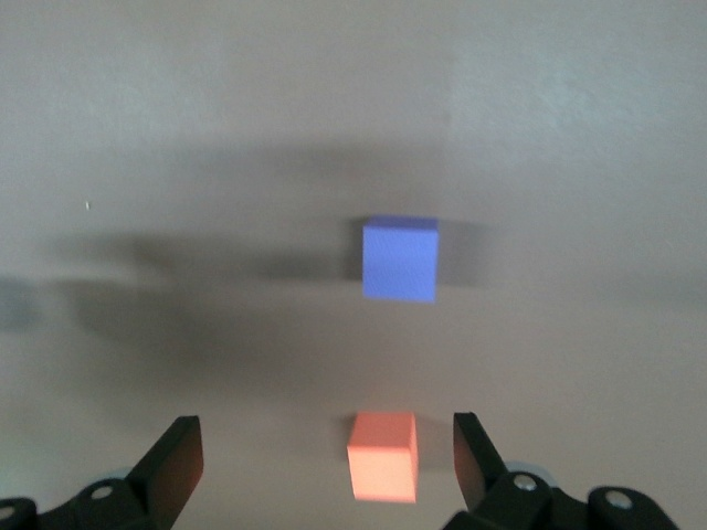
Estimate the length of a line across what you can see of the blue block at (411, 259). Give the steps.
Actual span ≈ 5.9 cm
Endpoints: (364, 258), (437, 260)
Span in the image = √((437 − 364)² + (260 − 258)²) = 73 px
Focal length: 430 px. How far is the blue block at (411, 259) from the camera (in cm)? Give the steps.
Depth = focal length × actual span / span in the image = 430 × 5.9 / 73 = 34.8 cm
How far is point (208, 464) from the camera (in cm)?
53.2
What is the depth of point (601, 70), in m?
0.335
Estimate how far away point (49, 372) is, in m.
0.535
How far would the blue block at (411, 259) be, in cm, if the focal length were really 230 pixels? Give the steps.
Depth = focal length × actual span / span in the image = 230 × 5.9 / 73 = 18.6 cm
